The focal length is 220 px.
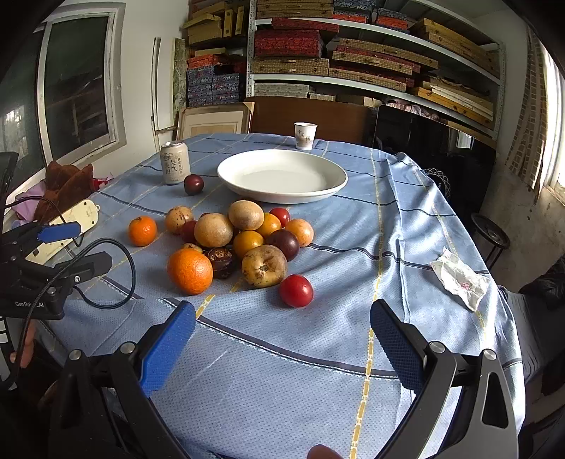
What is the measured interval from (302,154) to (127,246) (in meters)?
0.433

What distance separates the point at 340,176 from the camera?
424 mm

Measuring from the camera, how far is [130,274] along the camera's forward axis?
21.1cm

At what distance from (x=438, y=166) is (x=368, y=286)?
141.5 centimetres

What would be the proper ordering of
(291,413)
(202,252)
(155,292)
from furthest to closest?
(202,252), (155,292), (291,413)

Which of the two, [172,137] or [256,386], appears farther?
[172,137]

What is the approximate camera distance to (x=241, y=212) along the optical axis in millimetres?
241

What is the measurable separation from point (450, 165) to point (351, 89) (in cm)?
86.5

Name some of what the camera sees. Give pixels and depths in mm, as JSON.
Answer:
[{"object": "plate", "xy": [283, 177], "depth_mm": 449}]

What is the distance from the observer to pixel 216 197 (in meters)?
0.383

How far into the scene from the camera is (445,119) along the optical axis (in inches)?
42.37

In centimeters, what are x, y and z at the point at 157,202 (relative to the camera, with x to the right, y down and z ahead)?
(-24.6, -7.5, 36.8)

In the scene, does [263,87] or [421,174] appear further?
[263,87]

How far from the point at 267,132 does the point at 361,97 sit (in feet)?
2.359

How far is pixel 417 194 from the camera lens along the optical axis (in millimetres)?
446

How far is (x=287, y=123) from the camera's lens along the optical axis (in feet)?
4.476

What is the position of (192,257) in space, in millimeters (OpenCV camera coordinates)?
(-85, 15, 189)

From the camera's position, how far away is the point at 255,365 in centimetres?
14.9
